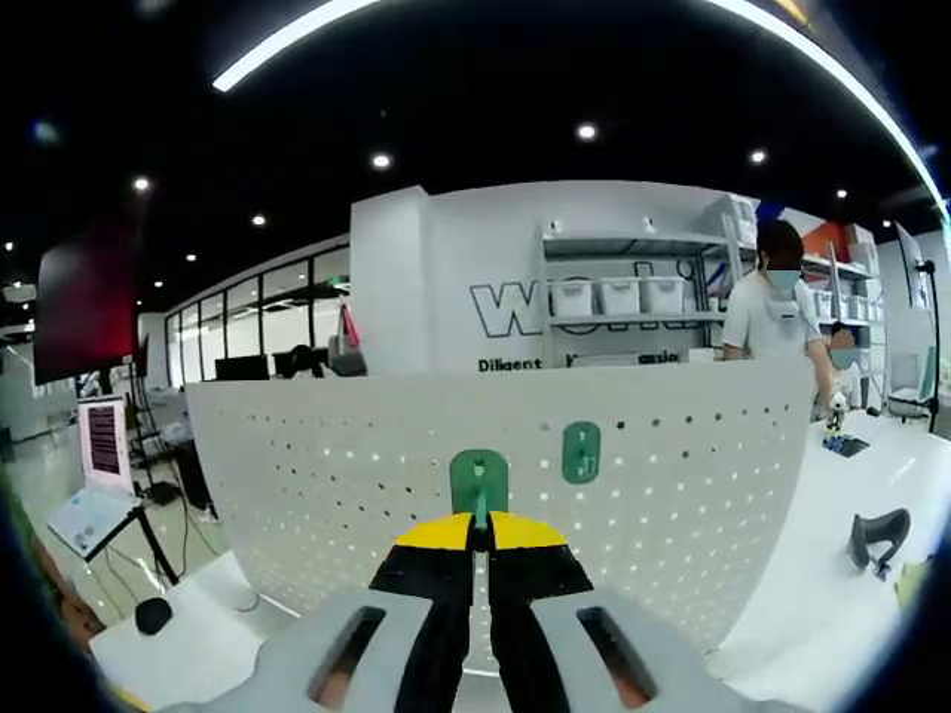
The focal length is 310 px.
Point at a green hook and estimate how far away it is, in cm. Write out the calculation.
Pixel: (479, 480)
Endpoints: (450, 487), (508, 487)
Size in the image = 508 - 450 = 58 px
Physical size: about 2.4 cm
Depth = focal length * physical size / size in the image = 310 * 2.4 / 58 = 12.8 cm
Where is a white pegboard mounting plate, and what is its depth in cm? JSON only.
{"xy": [296, 447], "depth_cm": 25.0}
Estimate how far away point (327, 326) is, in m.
3.468
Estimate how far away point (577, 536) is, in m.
0.205
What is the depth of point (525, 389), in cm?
20.2
